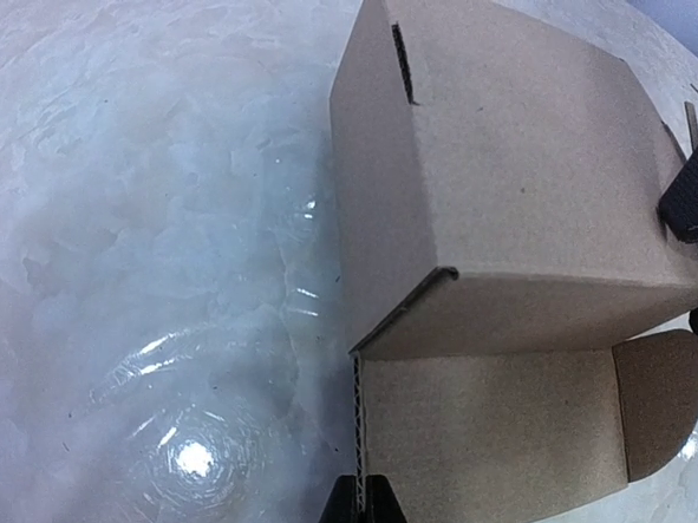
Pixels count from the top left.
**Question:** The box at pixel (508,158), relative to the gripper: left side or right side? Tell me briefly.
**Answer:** Should be right.

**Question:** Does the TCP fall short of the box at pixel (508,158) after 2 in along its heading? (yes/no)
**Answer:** No

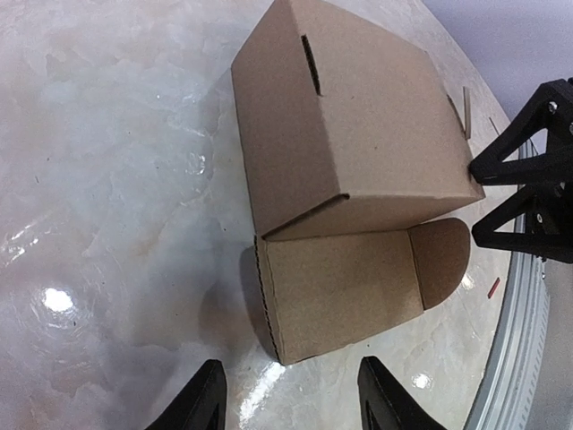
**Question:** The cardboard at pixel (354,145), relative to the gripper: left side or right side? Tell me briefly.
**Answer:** Should be right.

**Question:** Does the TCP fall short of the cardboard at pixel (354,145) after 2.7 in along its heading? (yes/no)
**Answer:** No

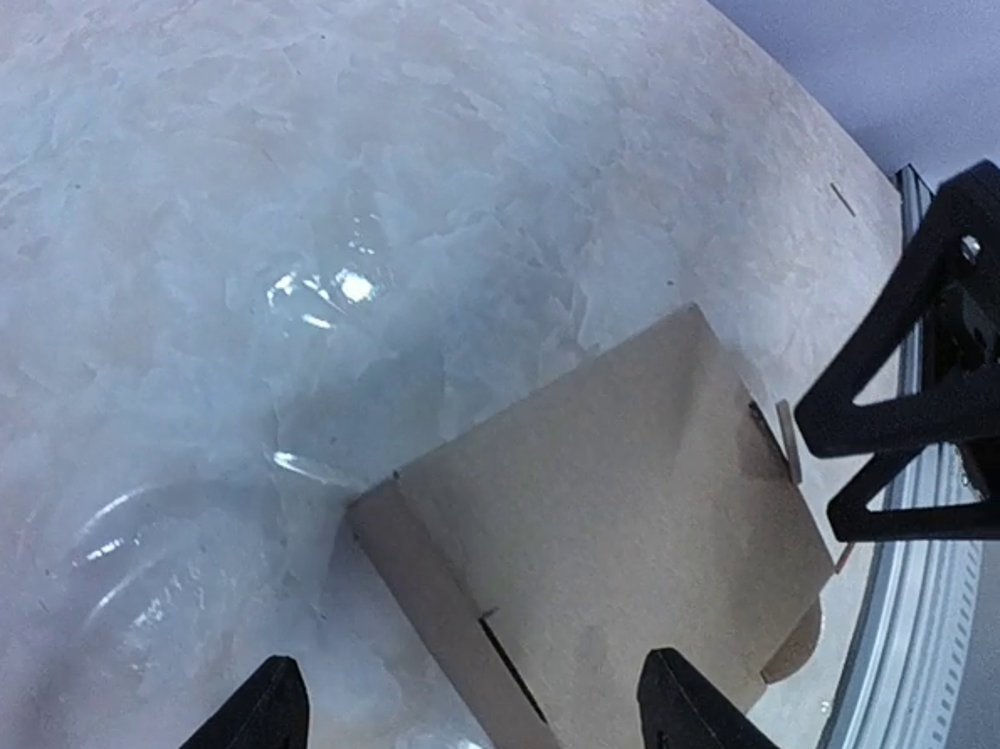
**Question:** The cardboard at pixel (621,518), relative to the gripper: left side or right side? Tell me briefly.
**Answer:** Should be right.

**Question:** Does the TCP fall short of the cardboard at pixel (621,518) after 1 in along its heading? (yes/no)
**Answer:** Yes

